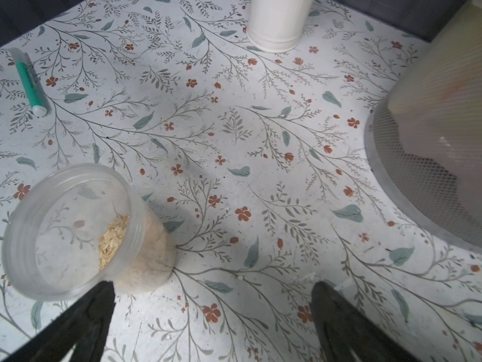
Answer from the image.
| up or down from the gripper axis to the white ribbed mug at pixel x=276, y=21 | up |
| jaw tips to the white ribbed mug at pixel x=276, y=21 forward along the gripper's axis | 292 millimeters |
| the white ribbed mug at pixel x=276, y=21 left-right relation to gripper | right |
